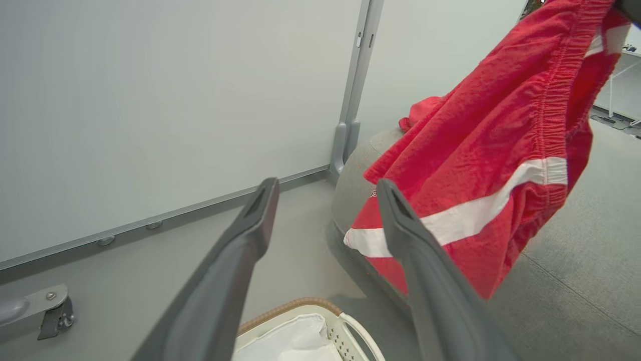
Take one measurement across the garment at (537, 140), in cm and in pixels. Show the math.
Real size ≈ 12.7 cm
Edges: (462, 81), (580, 174)
Apparent size = √((580 − 462)² + (174 − 81)²) = 150 px
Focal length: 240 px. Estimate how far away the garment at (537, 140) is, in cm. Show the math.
Depth = focal length × real size ÷ apparent size = 240 × 12.7 ÷ 150 = 20.3 cm
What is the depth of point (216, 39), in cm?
46.1
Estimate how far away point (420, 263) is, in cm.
6.9
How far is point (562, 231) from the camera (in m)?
0.324
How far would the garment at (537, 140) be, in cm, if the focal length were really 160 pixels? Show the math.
Depth = focal length × real size ÷ apparent size = 160 × 12.7 ÷ 150 = 13.5 cm
